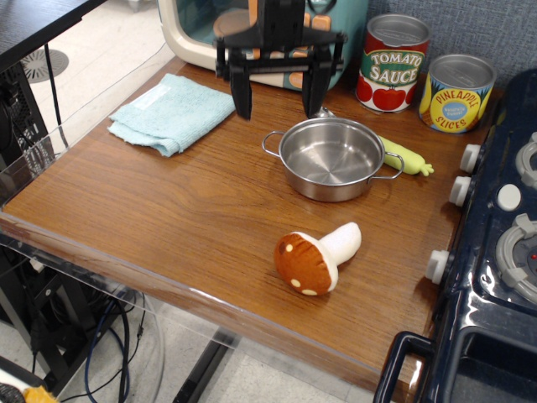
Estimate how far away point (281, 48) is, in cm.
37.8
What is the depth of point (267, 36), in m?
0.37
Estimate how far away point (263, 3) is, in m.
0.36
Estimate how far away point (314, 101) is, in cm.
41.8
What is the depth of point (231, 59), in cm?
38.7
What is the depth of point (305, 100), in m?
0.44
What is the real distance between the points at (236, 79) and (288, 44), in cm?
4.7
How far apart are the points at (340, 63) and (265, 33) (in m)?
0.07
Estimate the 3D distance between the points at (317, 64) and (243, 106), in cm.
6.7
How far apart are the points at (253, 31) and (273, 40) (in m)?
0.03
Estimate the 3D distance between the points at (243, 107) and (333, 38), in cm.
8.8
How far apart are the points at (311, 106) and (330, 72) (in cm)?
3.4
